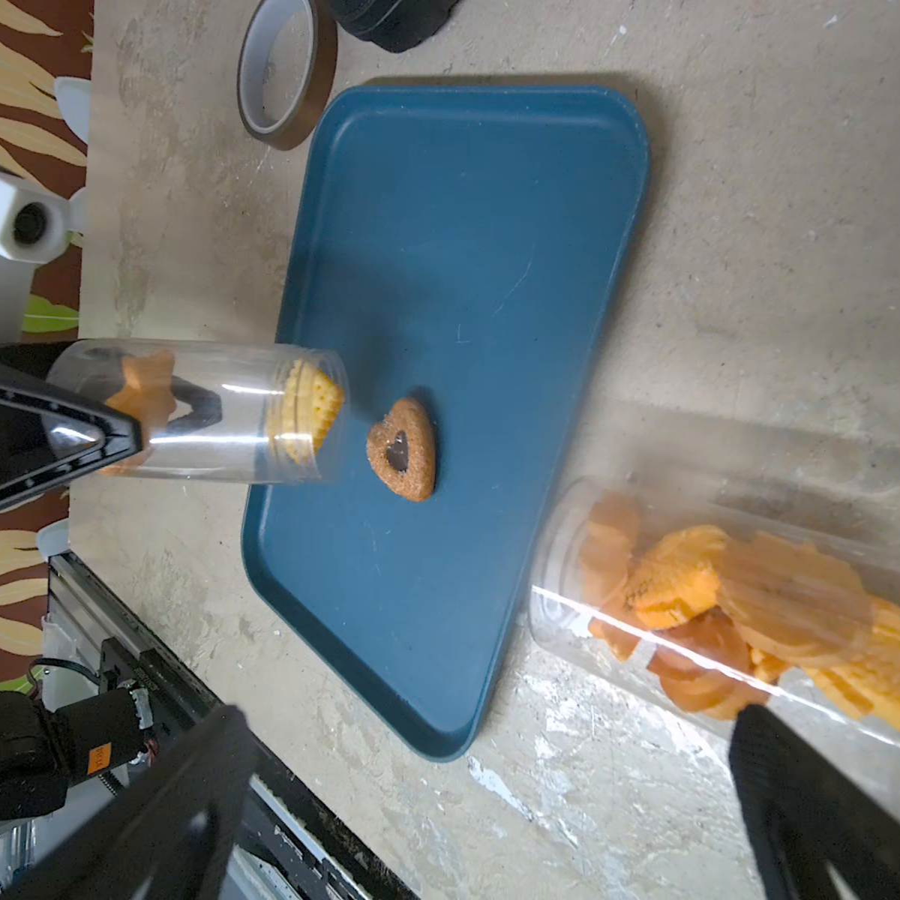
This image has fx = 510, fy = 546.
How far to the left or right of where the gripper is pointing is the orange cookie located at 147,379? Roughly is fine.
Probably 16 cm left.

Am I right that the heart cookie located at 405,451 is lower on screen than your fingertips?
No.

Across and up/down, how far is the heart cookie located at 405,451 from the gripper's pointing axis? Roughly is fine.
Move 4 cm left and 3 cm down.

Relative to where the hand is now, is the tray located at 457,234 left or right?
That's left.

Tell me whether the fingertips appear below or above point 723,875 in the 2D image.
The fingertips appear above point 723,875 in the 2D image.

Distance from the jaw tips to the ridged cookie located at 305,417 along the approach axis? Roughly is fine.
I'd say 15 cm.

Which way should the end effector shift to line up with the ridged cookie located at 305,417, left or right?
Left for the ridged cookie located at 305,417.

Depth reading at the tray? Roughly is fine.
26 cm or so.

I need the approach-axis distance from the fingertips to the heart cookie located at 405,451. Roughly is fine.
Approx. 17 cm.

